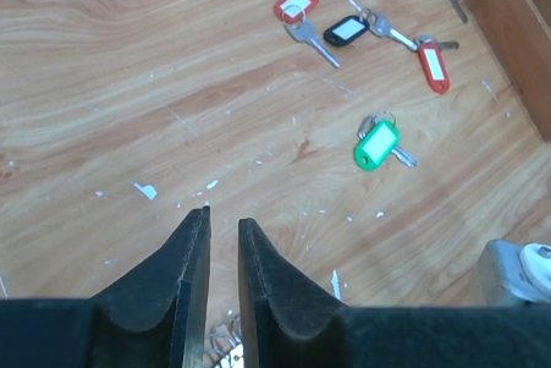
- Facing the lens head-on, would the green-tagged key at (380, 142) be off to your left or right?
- Left.
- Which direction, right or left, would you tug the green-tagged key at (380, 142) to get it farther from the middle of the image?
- Right.
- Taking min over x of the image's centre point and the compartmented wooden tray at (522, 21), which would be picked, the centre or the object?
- The centre.
